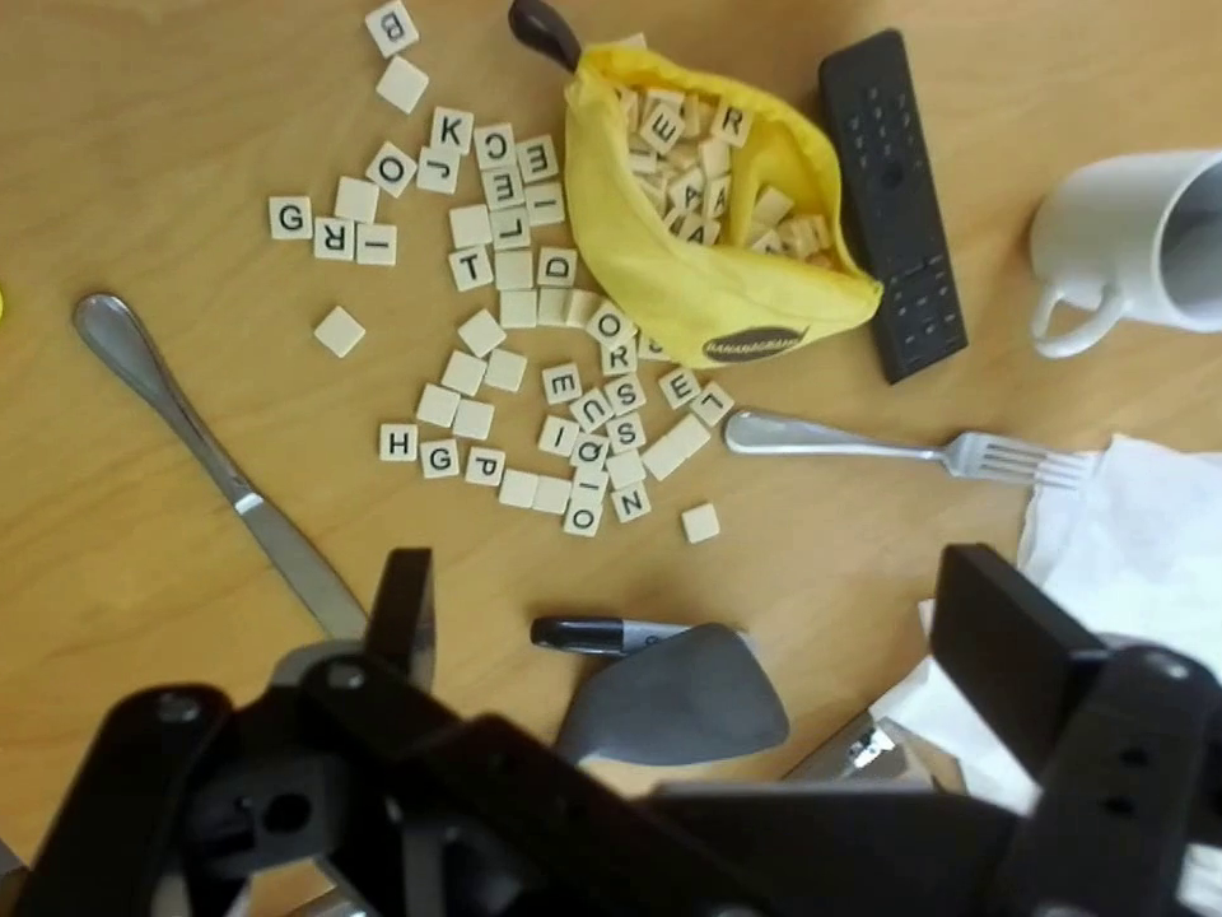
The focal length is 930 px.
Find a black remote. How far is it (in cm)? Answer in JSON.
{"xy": [867, 87], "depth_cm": 45.5}
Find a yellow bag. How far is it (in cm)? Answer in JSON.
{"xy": [731, 303], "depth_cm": 45.1}
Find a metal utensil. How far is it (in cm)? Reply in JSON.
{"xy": [108, 326], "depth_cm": 43.8}
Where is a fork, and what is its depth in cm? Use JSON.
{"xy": [985, 456], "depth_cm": 54.1}
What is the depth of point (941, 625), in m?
0.159
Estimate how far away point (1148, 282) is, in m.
0.418
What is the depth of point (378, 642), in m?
0.128
